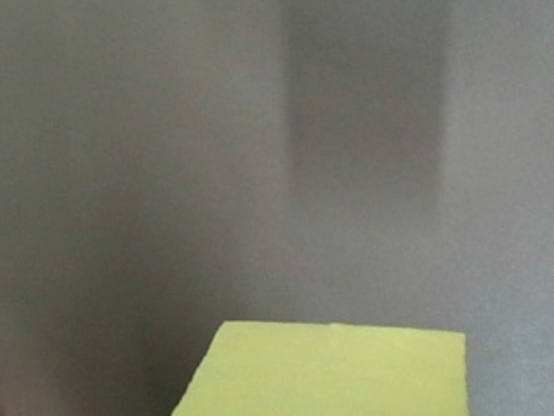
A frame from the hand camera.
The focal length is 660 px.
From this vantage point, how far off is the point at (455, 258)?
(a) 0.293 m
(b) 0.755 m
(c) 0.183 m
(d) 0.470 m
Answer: a
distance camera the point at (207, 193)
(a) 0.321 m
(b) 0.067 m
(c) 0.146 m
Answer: a
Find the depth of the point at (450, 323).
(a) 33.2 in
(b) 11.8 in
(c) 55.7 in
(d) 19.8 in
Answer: b
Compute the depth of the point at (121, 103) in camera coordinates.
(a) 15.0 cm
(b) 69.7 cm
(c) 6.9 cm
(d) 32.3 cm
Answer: d
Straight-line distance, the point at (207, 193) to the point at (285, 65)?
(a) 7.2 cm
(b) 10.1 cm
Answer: a
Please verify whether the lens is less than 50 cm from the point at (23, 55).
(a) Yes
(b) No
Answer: a
